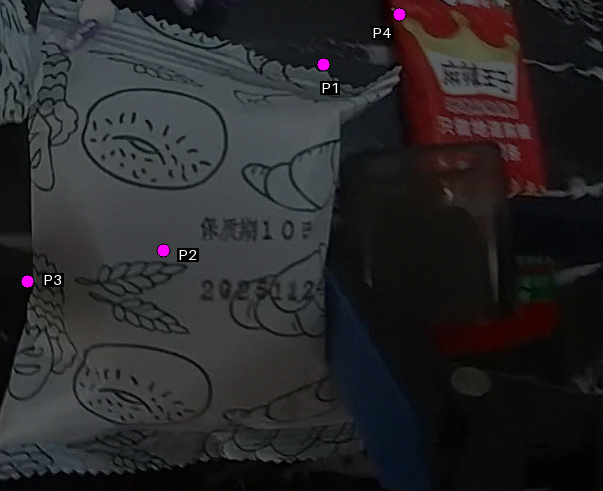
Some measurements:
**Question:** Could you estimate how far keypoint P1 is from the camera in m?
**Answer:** 0.178 metres

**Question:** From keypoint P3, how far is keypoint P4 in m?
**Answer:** 0.149 metres

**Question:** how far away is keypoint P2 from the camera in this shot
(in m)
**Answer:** 0.110 metres

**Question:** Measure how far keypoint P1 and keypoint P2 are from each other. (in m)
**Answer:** 0.097 metres

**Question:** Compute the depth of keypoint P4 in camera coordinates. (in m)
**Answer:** 0.188 metres

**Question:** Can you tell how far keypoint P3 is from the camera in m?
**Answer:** 0.143 metres

